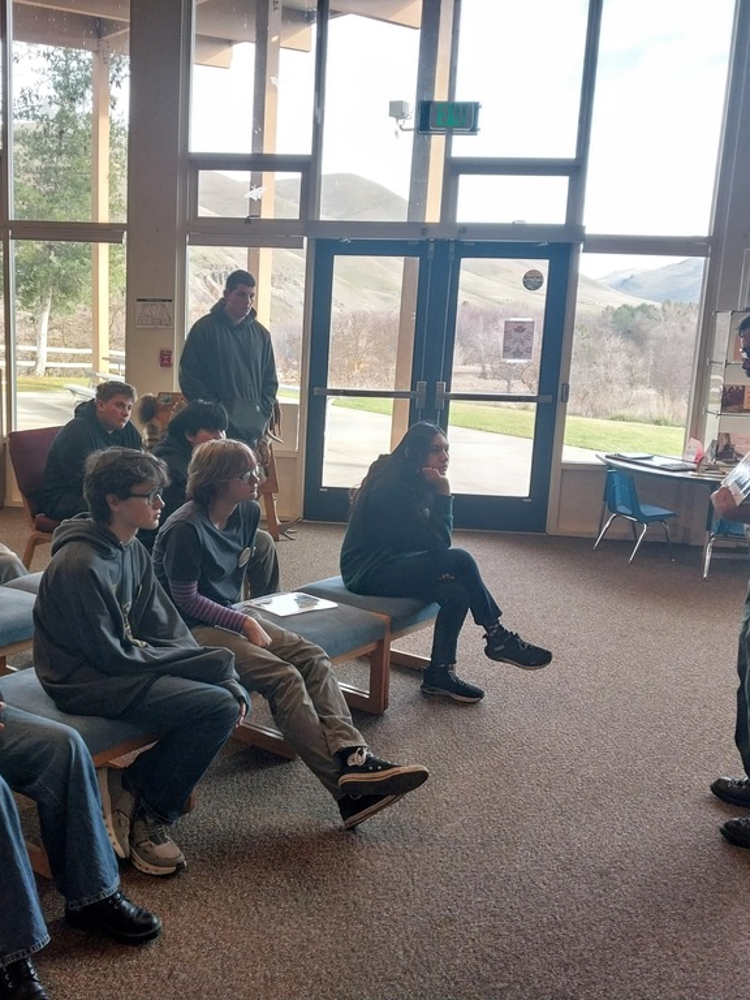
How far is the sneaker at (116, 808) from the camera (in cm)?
297.0
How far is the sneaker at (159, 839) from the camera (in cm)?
298.9
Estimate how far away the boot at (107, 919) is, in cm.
261.2
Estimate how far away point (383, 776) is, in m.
3.09
